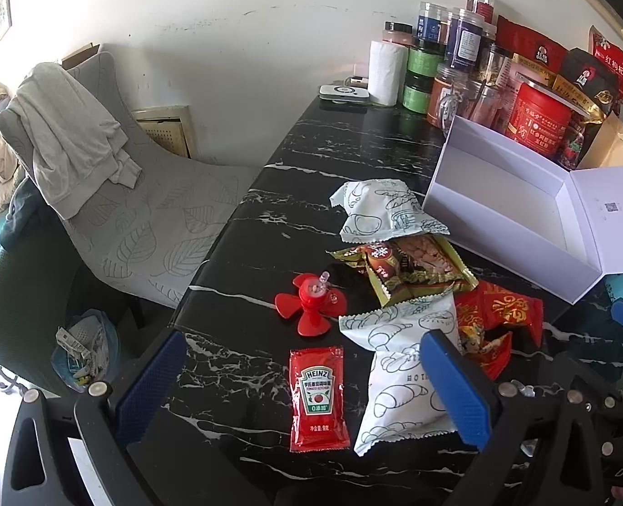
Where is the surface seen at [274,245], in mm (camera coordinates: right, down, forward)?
(-36, -8, 276)

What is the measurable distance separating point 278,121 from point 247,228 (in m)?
0.58

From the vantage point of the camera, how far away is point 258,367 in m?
0.20

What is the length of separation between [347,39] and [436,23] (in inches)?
9.12

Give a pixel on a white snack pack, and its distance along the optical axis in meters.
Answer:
(404, 372), 0.144 meters

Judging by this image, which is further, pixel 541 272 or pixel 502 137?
pixel 502 137

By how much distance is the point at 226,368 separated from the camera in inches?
7.91

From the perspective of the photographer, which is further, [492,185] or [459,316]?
[492,185]

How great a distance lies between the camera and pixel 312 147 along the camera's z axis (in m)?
0.40

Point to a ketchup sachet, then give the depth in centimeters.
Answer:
[318,393], 17.0 centimeters

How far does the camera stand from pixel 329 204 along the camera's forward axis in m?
0.31

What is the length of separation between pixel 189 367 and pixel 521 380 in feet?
0.98

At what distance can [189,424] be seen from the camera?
168 millimetres

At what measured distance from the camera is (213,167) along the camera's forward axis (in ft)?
2.67

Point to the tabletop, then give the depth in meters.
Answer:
[240,390], 0.191 meters

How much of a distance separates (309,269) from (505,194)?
317mm

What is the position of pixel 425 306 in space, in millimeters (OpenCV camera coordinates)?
(77, 36, 177)

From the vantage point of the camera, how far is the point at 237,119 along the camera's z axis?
30.33 inches

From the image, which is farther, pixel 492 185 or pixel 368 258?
pixel 492 185

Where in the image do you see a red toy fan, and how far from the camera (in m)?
(311, 302), 0.208 m

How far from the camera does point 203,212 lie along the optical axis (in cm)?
69.9
